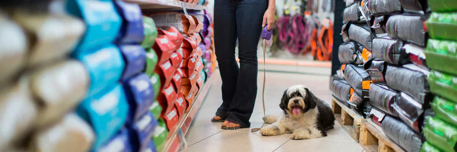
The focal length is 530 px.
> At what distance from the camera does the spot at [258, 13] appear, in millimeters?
Approximately 4069 mm
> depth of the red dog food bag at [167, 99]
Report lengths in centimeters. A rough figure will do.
Approximately 287 cm
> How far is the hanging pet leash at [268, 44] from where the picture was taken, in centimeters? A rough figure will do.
Approximately 424 cm
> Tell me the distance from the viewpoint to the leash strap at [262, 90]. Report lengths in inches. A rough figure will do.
Approximately 173 in
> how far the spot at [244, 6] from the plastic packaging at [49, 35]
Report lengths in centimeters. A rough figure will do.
Approximately 232 cm
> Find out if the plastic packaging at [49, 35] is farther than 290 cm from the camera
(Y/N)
N
